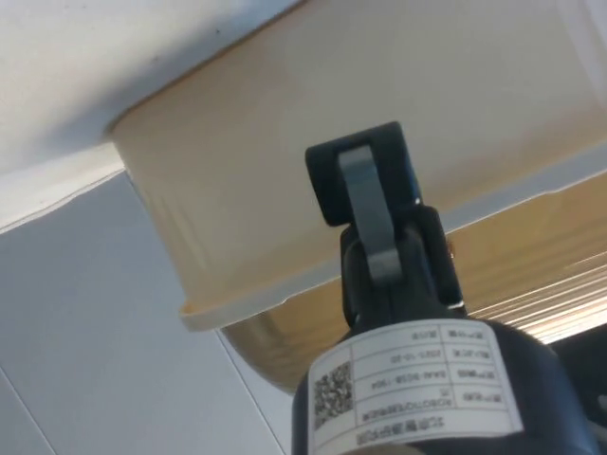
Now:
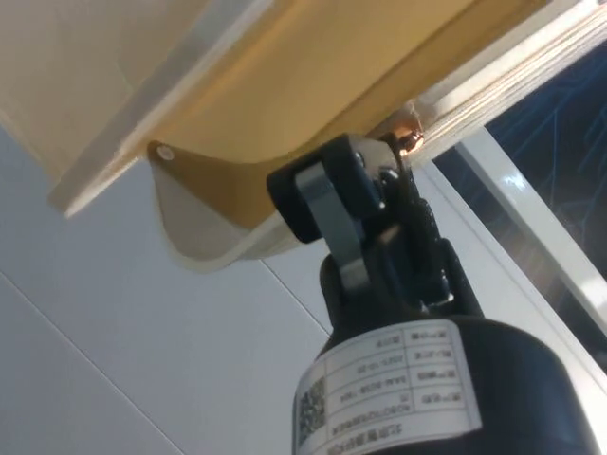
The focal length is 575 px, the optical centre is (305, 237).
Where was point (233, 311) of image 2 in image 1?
[182, 385]
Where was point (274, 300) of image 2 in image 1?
[223, 381]
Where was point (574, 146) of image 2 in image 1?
hidden
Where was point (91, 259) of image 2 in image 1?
[56, 309]
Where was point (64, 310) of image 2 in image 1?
[15, 355]
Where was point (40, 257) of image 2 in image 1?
[5, 298]
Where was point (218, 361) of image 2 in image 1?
[155, 432]
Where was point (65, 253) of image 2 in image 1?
[32, 299]
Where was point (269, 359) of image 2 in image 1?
[205, 439]
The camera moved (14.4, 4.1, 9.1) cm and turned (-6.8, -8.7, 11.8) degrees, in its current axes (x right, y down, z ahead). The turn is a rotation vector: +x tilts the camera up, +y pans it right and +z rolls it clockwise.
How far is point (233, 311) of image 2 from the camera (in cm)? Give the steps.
Match in image 1: (182, 385)
Lens distortion: small
Without the rotation = (182, 385) rotated by (6.8, 8.7, -11.8) degrees = (297, 325)
Disparity in x = 297 - 233 = 64 px
Pixels from centre = 297 - 305 = -8 px
Depth = (focal length * move right - pixels from centre * move ahead) / disparity = (575 * 14.4 - (-8) * 9.1) / 64 = (8280 - (-72.8)) / 64 = 8352.8 / 64 = 130.5 cm
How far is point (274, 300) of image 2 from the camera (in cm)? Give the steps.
Match in image 1: (223, 381)
Lens distortion: small
Without the rotation = (223, 381) rotated by (6.8, 8.7, -11.8) degrees = (335, 314)
Disparity in x = 335 - 274 = 61 px
Pixels from centre = 335 - 305 = 30 px
Depth = (focal length * move right - pixels from centre * move ahead) / disparity = (575 * 14.4 - 30 * 9.1) / 61 = (8280 - 273) / 61 = 8007 / 61 = 131.3 cm
